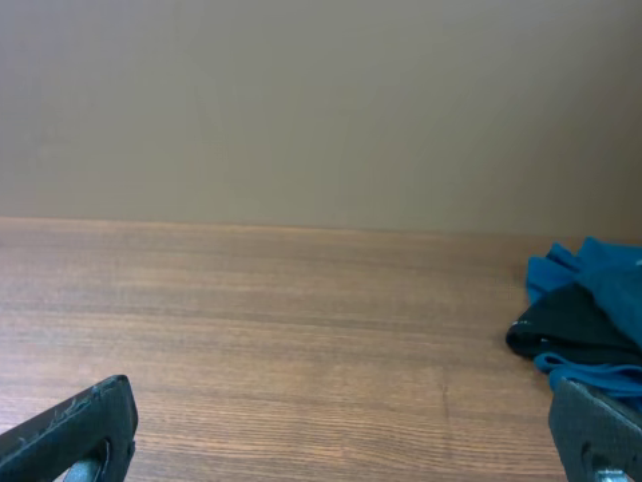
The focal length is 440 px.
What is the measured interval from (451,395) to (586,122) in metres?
0.417

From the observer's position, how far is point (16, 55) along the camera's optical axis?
1.899ft

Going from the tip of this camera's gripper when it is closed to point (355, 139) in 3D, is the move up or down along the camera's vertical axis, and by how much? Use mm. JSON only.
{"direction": "up", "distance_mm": 169}

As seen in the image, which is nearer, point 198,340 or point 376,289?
point 198,340

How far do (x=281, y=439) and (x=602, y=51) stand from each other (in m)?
0.557

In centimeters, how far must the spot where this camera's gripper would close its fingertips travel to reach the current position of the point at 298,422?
24.9

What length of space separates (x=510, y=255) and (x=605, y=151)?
0.191 m

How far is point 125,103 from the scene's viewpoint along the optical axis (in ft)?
1.938

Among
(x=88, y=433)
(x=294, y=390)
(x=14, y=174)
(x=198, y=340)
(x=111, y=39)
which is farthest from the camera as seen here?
(x=14, y=174)

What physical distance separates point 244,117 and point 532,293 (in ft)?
1.370

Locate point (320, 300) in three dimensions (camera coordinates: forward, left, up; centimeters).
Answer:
(46.5, 0.0, -6.3)

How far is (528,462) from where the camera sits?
0.283 meters

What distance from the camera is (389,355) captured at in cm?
38.5

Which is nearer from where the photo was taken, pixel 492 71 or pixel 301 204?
pixel 492 71

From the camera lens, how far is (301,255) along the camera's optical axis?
1.831 feet

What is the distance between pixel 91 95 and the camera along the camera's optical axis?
59.0 centimetres

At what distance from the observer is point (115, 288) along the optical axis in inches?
19.55

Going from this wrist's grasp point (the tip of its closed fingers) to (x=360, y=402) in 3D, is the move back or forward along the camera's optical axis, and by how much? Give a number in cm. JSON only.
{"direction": "forward", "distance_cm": 24.2}

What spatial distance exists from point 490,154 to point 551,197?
112 millimetres

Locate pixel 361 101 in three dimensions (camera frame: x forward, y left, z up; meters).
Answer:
(0.554, -0.053, 0.179)

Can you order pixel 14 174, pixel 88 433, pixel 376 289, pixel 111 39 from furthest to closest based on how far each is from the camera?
pixel 14 174 > pixel 111 39 > pixel 376 289 > pixel 88 433

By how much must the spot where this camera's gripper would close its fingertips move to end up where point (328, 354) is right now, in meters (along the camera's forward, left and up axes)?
(0.295, 0.000, -0.067)

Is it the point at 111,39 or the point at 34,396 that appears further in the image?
the point at 111,39

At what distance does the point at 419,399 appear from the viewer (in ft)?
1.105

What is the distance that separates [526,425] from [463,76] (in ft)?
1.332

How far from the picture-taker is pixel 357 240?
0.597 m

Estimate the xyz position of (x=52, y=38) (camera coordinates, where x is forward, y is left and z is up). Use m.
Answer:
(0.564, 0.334, 0.254)
